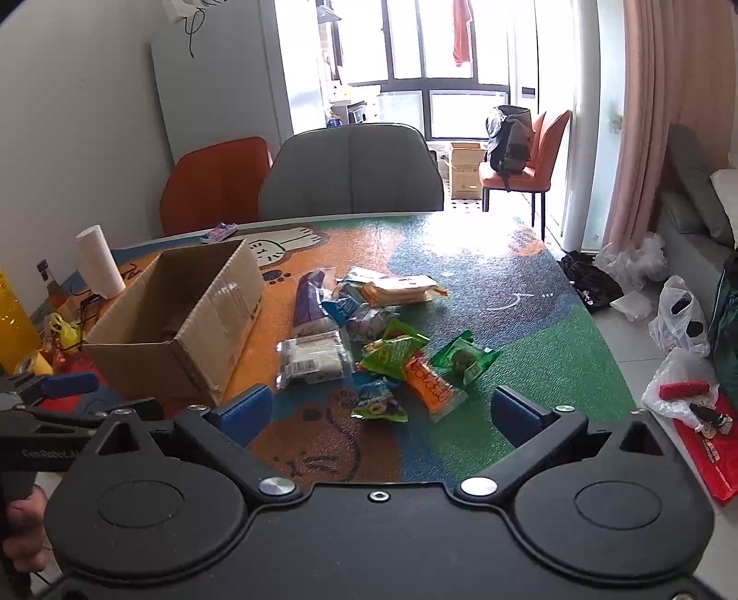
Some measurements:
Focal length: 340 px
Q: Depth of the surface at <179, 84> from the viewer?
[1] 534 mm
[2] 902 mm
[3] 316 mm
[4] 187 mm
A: 2
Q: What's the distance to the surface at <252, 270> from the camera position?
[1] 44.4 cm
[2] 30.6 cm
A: 1
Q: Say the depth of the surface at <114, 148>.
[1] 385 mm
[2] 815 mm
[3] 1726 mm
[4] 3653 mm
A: 2
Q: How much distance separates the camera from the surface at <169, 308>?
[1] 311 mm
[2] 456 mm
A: 2
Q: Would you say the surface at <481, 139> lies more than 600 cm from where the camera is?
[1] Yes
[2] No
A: 2
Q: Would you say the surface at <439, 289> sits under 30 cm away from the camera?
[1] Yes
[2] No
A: 2
